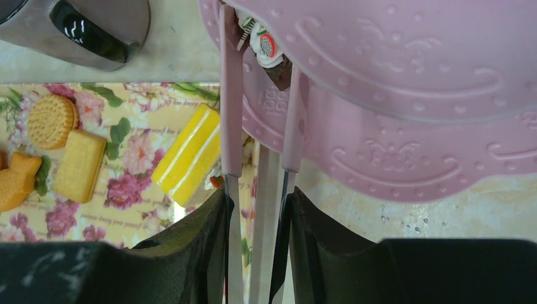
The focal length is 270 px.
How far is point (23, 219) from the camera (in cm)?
25.1
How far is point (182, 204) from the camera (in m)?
0.181
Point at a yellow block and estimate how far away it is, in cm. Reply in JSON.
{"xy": [192, 154], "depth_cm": 17.9}
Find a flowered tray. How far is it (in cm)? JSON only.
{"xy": [135, 113], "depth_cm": 22.5}
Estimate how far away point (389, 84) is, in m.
0.069
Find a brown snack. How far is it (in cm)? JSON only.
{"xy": [52, 118], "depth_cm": 23.3}
